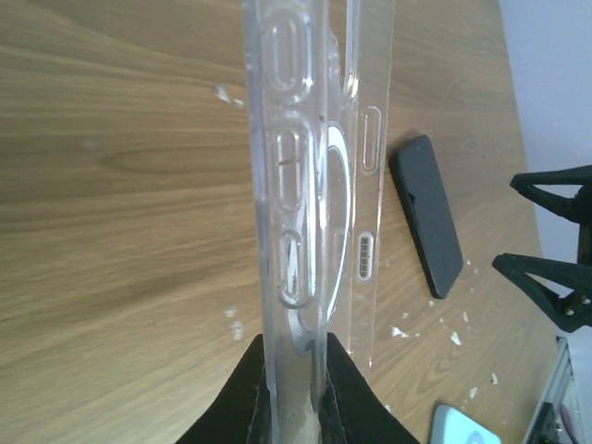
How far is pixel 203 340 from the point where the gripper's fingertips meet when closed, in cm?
9.1

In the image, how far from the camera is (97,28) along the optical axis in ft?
0.50

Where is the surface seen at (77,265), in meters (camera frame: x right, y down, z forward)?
(-0.084, 0.015, 0.138)

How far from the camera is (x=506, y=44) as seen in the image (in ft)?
2.06

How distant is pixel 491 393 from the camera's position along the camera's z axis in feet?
1.37

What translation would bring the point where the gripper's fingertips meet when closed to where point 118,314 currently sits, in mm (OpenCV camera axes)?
(-72, 2, 52)

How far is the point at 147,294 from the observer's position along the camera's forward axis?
15.6cm

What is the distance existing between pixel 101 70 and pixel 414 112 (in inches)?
11.27

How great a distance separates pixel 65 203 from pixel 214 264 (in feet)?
0.23

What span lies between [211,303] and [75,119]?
0.10 m

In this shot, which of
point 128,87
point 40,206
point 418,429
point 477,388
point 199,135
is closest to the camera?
point 40,206

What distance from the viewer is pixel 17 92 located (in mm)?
130

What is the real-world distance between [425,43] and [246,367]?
417 millimetres

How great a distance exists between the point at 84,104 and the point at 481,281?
0.44 metres

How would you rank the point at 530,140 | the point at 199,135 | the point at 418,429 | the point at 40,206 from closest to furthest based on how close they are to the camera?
the point at 40,206 < the point at 199,135 < the point at 418,429 < the point at 530,140

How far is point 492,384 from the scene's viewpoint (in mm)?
424

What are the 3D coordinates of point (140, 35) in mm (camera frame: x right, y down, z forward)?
(-71, -88, 165)

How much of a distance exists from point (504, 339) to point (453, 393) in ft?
0.55

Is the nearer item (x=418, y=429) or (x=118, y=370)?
(x=118, y=370)

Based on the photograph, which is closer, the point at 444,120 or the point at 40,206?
the point at 40,206

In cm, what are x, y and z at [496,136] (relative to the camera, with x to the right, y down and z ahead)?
(29.8, -13.2, 53.2)

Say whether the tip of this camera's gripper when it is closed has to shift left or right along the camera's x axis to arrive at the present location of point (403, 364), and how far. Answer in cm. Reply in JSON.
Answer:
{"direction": "right", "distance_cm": 8.8}

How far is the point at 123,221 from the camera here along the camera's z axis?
0.498ft

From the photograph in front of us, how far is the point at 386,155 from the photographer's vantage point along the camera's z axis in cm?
30.6

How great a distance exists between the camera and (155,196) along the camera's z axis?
0.16 m

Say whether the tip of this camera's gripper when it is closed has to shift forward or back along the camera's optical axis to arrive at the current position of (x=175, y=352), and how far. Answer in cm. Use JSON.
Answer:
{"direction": "forward", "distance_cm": 6.7}

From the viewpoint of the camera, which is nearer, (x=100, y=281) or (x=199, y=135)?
(x=100, y=281)
